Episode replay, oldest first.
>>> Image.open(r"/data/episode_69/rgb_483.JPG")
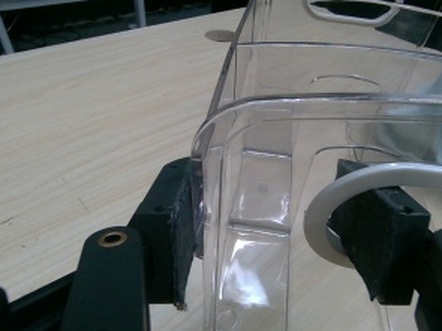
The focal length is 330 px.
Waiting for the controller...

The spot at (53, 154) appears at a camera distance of 269 mm.
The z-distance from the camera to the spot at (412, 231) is 67 mm.
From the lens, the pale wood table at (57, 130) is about 293 mm away.
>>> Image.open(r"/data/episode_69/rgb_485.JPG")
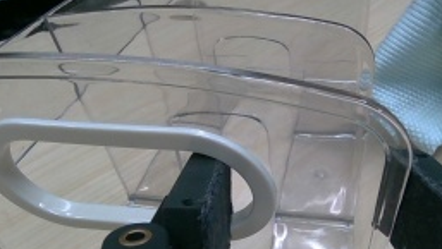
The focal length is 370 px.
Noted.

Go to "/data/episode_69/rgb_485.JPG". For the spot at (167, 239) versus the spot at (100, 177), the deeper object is the spot at (100, 177).
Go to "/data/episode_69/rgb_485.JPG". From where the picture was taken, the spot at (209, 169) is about 84 mm away.
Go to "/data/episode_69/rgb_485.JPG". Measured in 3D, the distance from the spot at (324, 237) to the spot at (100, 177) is 161 mm.
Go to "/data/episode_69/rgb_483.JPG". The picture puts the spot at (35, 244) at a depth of 207 mm.
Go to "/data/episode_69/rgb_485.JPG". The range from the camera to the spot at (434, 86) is 230 mm.
